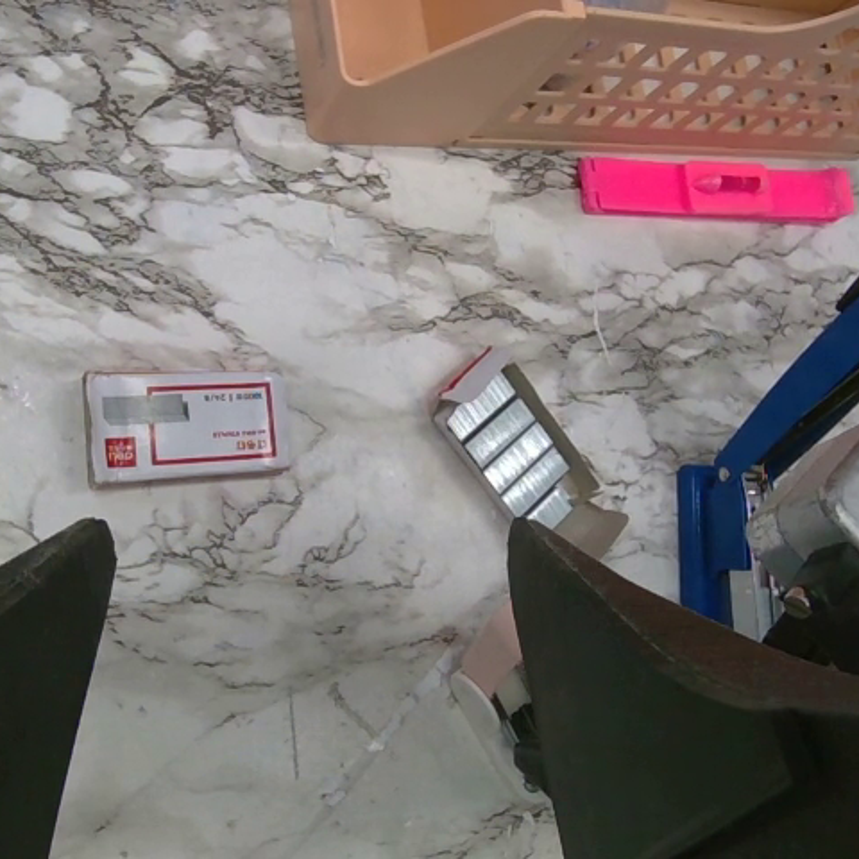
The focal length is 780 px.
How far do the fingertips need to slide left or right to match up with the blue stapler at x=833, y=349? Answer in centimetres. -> Right 19.2 centimetres.
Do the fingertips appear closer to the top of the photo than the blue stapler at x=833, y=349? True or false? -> False.
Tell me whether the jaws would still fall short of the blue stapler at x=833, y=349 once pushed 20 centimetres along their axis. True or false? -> False.
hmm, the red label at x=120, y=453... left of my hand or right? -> Left.
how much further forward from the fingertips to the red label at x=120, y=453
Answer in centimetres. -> 8.0 centimetres.
